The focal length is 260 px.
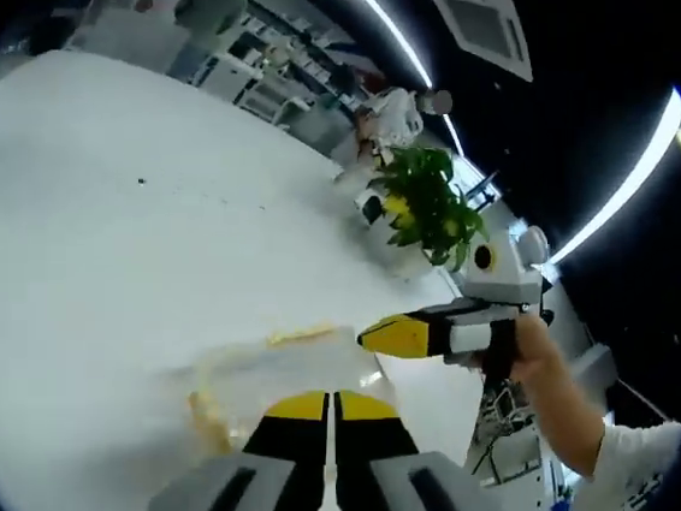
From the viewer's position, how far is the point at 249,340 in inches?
9.13

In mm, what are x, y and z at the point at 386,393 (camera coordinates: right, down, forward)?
(71, 204, 333)

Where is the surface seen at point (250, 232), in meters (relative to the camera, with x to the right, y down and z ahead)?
(-0.129, -0.034, 0.350)

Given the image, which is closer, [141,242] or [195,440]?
[195,440]

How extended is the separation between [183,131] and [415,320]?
50.5 centimetres

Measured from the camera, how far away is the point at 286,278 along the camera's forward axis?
0.346m

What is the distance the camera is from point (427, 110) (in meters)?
1.373

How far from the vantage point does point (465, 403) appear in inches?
20.88

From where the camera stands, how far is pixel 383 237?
674mm

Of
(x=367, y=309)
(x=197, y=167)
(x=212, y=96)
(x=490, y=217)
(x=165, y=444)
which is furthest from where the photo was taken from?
(x=490, y=217)

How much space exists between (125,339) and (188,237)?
146mm

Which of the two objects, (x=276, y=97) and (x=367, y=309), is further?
(x=276, y=97)

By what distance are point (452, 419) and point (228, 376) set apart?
49.2 cm

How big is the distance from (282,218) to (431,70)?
4.617 m

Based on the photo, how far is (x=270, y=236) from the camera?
0.382 meters

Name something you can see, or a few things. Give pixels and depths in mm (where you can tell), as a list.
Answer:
- potted plant (428, 203): 558 mm
- clear food container (266, 378)
- white table (95, 251)
- yellow latch (300, 333): 293 mm

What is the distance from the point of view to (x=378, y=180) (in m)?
0.670

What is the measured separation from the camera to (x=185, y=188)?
29.8 centimetres
